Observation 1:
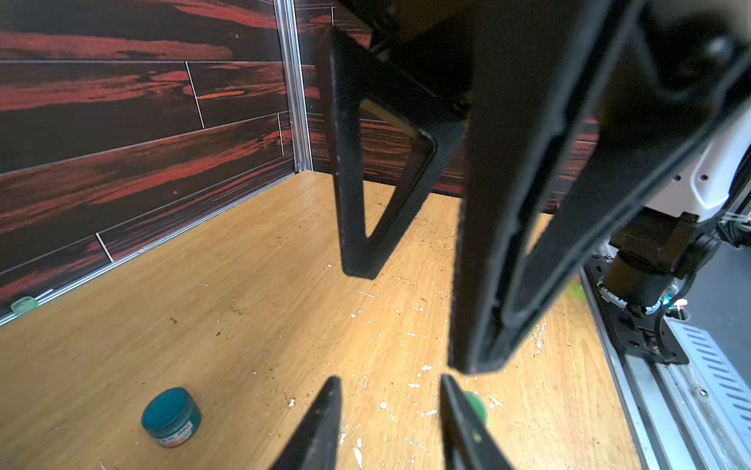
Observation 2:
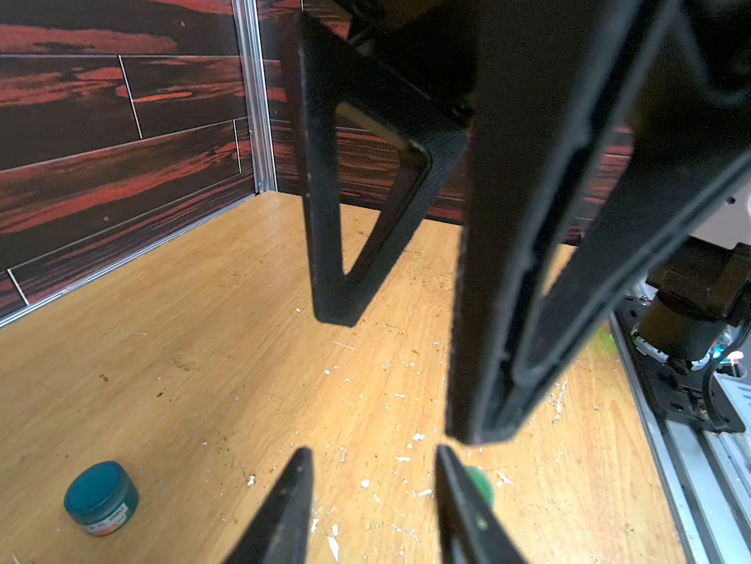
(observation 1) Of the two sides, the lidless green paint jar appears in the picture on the left.
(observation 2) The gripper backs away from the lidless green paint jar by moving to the right.
